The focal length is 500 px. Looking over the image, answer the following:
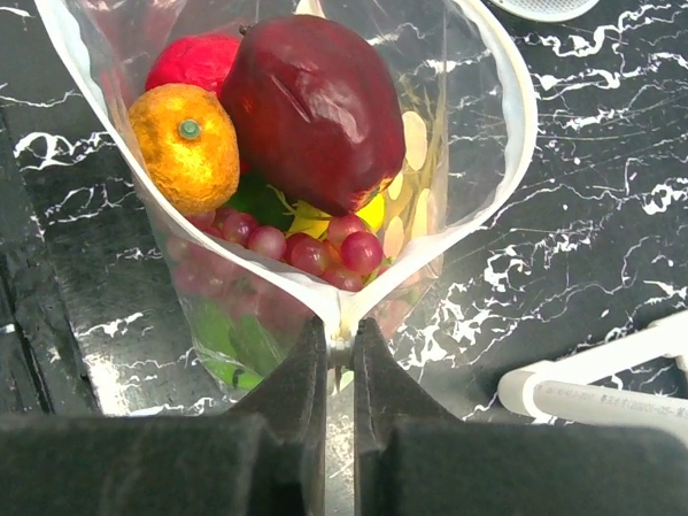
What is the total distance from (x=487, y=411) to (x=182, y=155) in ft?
1.062

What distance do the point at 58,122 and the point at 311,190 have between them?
9.74 inches

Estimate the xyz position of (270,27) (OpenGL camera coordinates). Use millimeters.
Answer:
(-29, 90, -195)

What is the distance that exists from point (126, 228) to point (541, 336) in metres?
0.344

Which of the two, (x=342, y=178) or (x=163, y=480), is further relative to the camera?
(x=342, y=178)

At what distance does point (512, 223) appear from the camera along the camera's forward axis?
1.429 ft

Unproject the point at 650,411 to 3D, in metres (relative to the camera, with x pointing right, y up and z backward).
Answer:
(0.164, -0.082, -0.261)

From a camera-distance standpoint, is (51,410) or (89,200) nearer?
(51,410)

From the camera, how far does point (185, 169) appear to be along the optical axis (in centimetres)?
18.7

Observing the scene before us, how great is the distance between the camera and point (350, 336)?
0.417 ft

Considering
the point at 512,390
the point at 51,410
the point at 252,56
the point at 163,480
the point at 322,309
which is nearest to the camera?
the point at 163,480

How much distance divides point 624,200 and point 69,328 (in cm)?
48.5

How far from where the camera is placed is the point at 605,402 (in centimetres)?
29.1

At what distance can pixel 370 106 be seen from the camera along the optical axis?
0.198m

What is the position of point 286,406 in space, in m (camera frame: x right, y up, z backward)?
(-0.009, -0.024, -0.082)

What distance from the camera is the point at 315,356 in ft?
0.354

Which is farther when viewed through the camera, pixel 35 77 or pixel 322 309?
pixel 35 77

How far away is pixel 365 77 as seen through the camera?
0.198m

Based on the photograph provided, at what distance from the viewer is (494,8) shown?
0.466m

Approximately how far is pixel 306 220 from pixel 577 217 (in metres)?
0.314

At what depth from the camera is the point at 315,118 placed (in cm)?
19.3

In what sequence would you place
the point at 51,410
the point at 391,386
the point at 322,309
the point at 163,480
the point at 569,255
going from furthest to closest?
the point at 569,255 → the point at 51,410 → the point at 322,309 → the point at 391,386 → the point at 163,480

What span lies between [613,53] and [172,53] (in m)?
0.446
